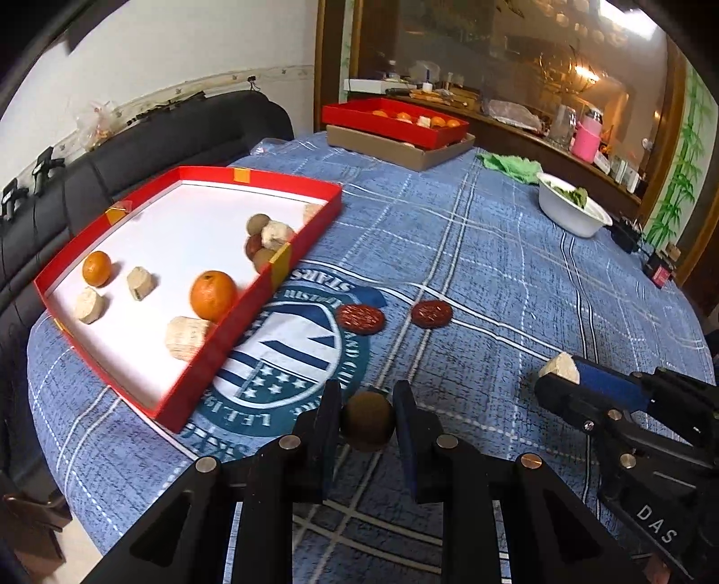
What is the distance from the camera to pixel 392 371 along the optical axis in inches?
6.40

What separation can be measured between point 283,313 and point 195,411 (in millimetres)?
87

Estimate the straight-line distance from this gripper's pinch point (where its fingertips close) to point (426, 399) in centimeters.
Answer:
4.5

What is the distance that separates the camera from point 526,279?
0.762 feet

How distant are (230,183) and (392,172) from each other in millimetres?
216

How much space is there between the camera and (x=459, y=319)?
19.3 cm

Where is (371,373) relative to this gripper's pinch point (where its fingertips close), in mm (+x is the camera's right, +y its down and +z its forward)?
(6, -3, 31)

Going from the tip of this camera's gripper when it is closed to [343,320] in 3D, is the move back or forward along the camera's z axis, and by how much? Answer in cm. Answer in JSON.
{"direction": "forward", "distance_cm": 4.3}

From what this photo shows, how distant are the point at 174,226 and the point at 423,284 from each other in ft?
0.860

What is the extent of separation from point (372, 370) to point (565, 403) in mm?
110

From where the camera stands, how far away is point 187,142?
77.3 cm

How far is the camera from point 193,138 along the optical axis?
2.561ft

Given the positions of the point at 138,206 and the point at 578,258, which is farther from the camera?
the point at 578,258

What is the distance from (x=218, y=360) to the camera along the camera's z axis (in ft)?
0.487

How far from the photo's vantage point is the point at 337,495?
11.3 centimetres

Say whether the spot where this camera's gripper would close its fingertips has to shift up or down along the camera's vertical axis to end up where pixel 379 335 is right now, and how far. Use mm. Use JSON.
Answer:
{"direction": "up", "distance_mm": 24}

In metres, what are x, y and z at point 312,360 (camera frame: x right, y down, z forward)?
(-0.029, 0.025, 0.164)

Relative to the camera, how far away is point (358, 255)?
0.752ft

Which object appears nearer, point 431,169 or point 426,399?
point 426,399

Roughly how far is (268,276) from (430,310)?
0.113 m

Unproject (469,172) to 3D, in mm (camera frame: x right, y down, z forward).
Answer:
(195, -263, 420)

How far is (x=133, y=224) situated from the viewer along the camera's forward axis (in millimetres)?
237

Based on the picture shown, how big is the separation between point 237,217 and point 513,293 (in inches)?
10.84

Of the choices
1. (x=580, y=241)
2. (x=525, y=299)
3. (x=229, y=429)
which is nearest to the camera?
(x=229, y=429)

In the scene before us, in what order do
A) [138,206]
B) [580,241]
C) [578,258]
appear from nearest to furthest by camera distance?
[138,206]
[578,258]
[580,241]

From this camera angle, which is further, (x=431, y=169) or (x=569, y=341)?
(x=431, y=169)

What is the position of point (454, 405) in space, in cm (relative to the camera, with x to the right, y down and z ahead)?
(5.4, 5.0, 14.9)
